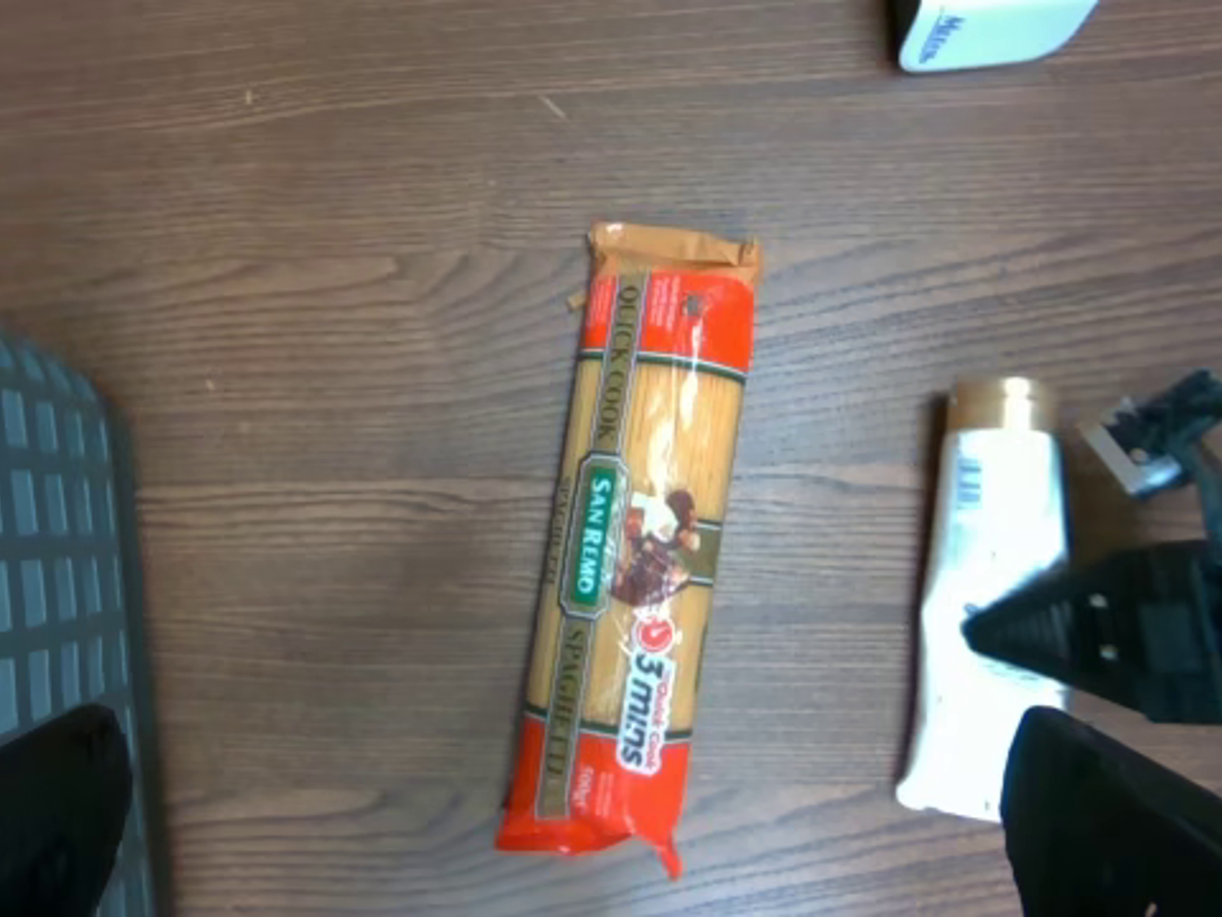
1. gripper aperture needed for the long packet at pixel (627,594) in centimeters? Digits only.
8.3
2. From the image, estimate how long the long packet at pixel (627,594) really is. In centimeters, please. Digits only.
31.2
